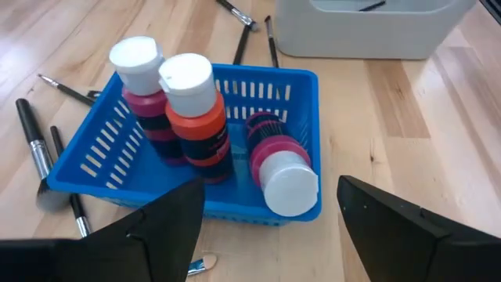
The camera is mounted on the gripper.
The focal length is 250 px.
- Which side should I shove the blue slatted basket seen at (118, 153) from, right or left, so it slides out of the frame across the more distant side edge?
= left
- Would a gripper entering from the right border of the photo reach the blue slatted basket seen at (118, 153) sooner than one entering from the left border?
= no
